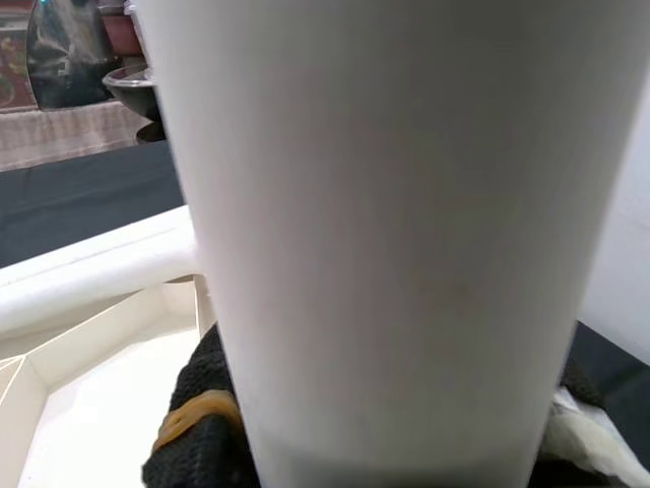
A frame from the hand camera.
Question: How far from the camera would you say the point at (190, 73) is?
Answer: Approximately 43 mm.

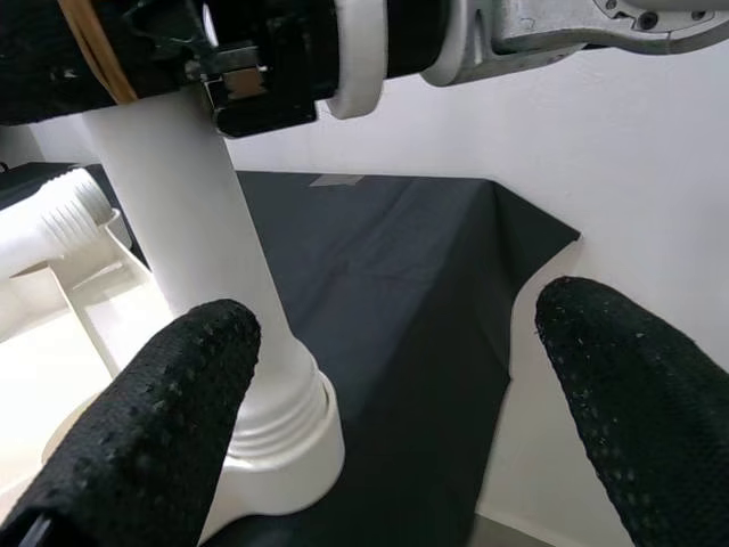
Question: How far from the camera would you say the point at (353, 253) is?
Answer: Approximately 445 mm.

